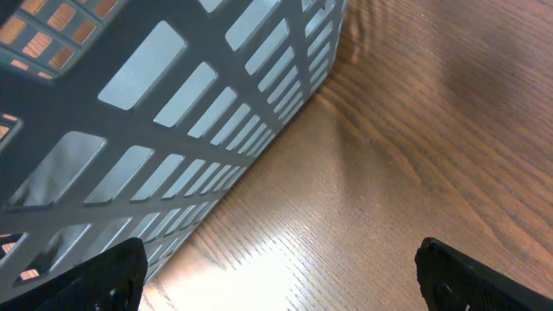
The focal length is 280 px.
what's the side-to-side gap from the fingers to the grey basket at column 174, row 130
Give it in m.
About 0.037 m left.
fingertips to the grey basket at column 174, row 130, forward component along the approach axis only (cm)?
2.4 cm forward.
